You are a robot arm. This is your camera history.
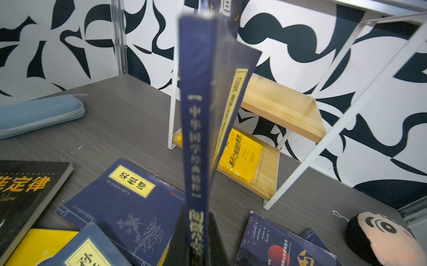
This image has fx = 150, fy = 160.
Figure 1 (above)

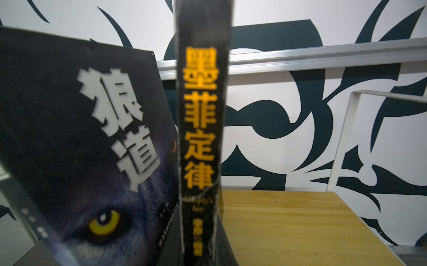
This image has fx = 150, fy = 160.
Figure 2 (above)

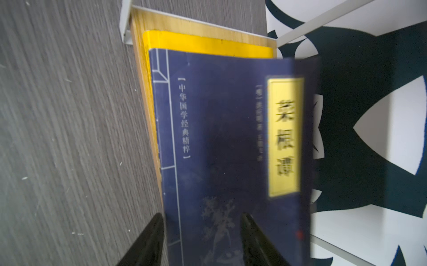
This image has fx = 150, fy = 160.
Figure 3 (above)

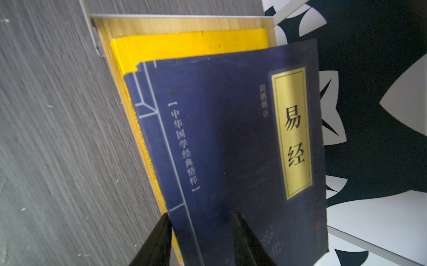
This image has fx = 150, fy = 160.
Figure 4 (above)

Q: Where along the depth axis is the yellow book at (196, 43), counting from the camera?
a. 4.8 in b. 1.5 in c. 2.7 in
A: a
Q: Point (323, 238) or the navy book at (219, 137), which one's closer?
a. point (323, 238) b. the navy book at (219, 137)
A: b
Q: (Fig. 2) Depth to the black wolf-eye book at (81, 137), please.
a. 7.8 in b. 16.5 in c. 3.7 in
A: c
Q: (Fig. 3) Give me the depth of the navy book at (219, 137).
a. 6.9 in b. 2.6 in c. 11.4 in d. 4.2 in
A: d
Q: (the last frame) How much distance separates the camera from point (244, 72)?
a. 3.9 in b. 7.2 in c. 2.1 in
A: a
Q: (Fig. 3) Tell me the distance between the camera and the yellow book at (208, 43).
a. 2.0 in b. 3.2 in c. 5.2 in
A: c
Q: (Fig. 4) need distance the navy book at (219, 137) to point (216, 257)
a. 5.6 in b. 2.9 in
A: b
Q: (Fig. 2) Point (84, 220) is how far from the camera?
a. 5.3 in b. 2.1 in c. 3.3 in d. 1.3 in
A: c
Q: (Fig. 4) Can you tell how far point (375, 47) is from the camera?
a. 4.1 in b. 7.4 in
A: b
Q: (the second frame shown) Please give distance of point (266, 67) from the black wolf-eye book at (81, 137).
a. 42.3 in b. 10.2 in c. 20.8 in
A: b
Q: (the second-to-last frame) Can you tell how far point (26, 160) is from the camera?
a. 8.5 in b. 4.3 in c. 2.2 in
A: b
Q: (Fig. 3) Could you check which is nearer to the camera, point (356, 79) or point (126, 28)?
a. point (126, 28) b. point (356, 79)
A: a
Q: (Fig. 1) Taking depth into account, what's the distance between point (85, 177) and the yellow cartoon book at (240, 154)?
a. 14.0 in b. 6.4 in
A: a
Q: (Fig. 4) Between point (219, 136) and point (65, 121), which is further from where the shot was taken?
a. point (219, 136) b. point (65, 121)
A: b
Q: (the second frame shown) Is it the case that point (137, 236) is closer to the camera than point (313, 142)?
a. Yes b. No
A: a
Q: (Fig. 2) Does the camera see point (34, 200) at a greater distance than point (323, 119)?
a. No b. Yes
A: a
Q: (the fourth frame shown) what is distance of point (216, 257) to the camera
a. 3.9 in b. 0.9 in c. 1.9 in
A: a
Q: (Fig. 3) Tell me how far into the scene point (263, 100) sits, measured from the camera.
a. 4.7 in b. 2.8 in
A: a
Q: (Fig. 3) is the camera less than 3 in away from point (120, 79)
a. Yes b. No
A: b
